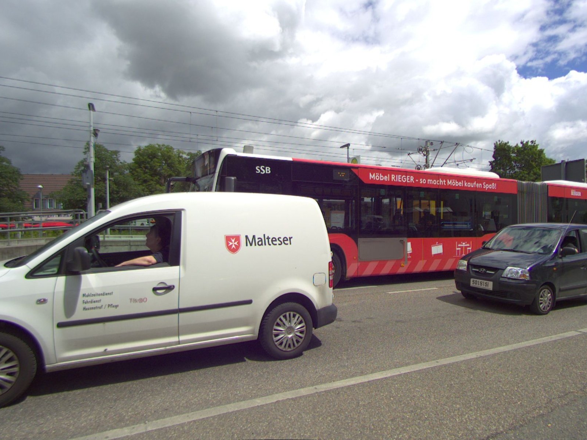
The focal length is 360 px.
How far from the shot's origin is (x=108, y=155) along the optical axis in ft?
95.4

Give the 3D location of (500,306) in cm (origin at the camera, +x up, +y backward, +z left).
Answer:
(-152, -670, -376)

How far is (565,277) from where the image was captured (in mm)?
6741

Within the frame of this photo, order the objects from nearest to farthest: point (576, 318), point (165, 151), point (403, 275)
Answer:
point (576, 318) < point (403, 275) < point (165, 151)

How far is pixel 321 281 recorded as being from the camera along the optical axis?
4230 mm

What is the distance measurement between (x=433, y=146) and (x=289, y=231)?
79.0 ft

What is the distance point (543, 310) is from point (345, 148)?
10.8 meters

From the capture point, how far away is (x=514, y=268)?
6.22 meters

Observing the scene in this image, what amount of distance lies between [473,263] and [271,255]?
4.65m

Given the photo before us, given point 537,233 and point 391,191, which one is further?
point 391,191

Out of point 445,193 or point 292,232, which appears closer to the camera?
point 292,232

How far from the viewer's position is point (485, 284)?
6622 mm

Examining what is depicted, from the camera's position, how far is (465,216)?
11195mm

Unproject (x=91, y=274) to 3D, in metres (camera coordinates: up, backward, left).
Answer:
(-0.47, -3.17, 1.81)

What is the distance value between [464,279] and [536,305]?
119 centimetres

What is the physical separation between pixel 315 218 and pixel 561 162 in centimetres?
2202

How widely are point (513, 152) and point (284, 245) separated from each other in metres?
60.1

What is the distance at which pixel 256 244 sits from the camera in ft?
12.8

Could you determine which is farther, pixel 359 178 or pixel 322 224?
pixel 359 178

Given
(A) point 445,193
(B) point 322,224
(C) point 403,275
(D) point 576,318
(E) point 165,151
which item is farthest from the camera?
(E) point 165,151

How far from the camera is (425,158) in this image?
2568 cm

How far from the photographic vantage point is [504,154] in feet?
180

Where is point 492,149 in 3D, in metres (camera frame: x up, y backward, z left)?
(10.15, -55.40, -29.83)
